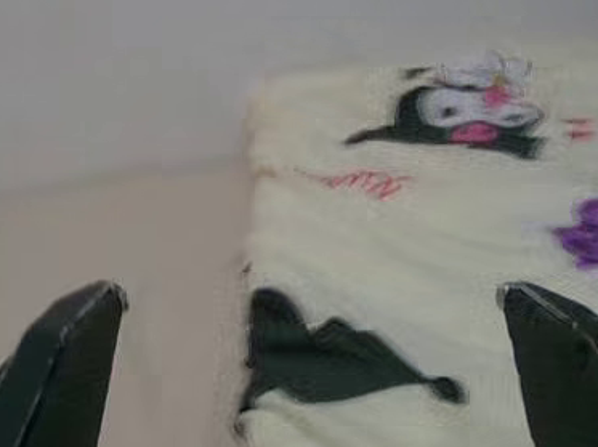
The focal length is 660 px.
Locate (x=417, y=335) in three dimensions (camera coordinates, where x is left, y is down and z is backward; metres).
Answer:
(-0.066, 0.062, -0.371)

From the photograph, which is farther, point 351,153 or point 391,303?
point 351,153

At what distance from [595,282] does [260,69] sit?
1.841 feet

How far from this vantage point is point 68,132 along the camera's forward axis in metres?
0.860

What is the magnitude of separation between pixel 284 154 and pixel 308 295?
0.986ft

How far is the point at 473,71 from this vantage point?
77.5 centimetres

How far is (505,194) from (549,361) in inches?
16.64

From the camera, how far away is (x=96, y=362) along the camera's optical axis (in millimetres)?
97

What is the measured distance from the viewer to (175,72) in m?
0.842

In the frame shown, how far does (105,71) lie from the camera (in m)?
0.837

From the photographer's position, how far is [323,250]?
18.52 inches

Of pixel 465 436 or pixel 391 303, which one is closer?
pixel 465 436

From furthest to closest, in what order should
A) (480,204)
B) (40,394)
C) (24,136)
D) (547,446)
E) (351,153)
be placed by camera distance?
1. (24,136)
2. (351,153)
3. (480,204)
4. (547,446)
5. (40,394)

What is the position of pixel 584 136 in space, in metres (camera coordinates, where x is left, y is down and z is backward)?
(-0.255, -0.078, -0.593)

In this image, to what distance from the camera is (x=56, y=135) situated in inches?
33.91

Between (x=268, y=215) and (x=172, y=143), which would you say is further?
(x=172, y=143)

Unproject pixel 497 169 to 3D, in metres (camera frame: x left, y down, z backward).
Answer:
(-0.165, -0.046, -0.551)

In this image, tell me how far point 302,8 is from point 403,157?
12.38 inches

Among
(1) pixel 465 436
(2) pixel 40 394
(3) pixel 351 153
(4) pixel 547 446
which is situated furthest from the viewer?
(3) pixel 351 153

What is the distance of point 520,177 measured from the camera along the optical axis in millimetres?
529

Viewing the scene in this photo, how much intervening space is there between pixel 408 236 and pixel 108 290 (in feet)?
1.258

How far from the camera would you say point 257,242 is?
20.34 inches

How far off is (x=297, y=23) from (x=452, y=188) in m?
0.396
